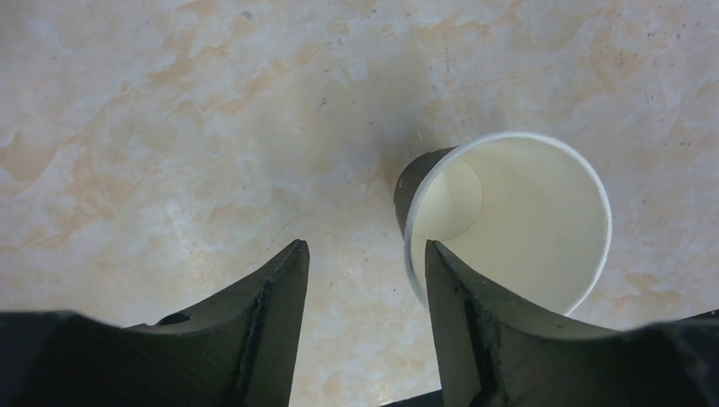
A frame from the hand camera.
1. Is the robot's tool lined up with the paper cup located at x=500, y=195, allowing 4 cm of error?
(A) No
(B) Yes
(A) No
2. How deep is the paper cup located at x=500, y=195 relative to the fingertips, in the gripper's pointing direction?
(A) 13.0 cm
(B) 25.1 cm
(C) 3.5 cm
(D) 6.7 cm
(D) 6.7 cm
